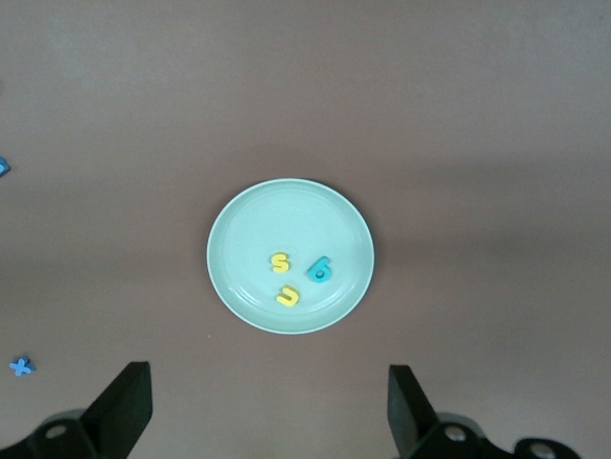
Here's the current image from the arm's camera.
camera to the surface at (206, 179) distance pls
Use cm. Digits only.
47.8
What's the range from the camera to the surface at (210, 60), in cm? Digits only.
43.7
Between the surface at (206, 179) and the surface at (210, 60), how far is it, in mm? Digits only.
132
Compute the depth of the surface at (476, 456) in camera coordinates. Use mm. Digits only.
98
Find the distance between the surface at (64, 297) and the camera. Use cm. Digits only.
53.0
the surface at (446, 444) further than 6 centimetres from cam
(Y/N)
Y
